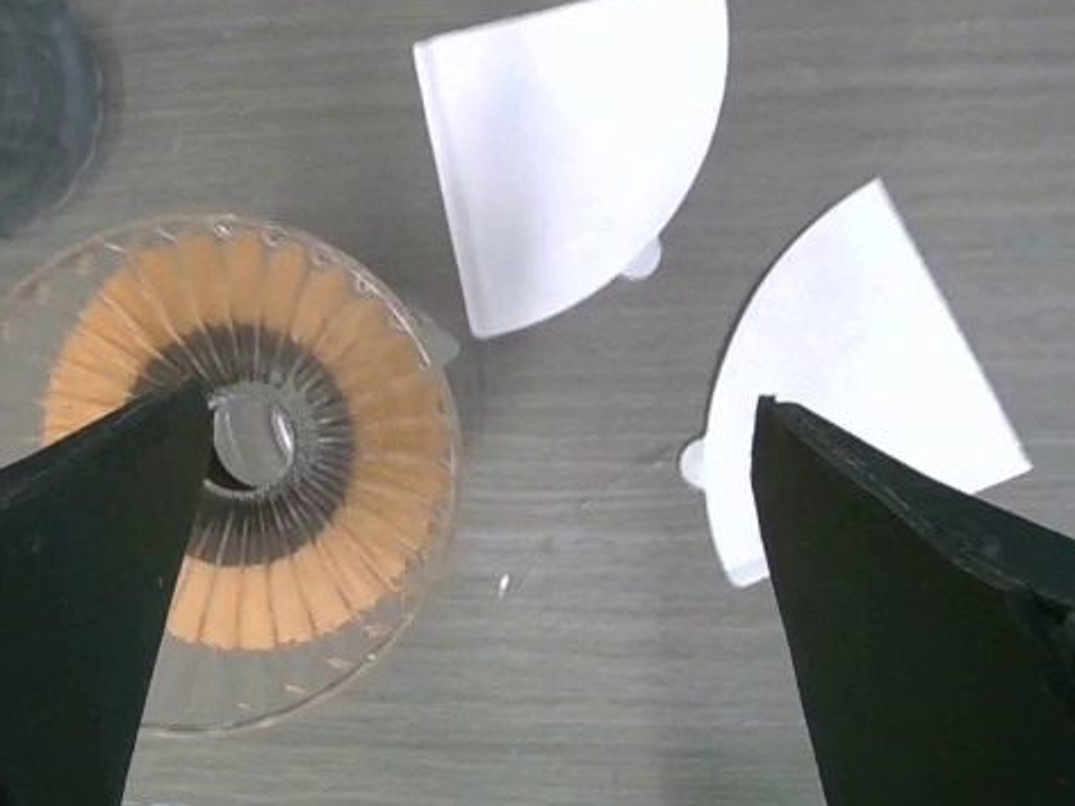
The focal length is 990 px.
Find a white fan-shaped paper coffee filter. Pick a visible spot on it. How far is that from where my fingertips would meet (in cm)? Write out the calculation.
Where the fingertips would meet: pixel (472, 415), depth ≈ 14.9 cm
White fan-shaped paper coffee filter: pixel (570, 94), depth ≈ 37.7 cm
Ahead = object depth − fingertip depth = 37.7 − 14.9 = 22.8 cm
Right of the fingertips ≈ 3.3 cm
Down from the fingertips ≈ -9.7 cm
Total distance = √(ahead² + right² + down²) = √(22.8² + 3.3² + (-9.7)²) = 25.0 cm
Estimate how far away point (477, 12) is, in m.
0.381
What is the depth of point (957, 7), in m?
0.360
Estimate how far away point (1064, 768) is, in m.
0.070
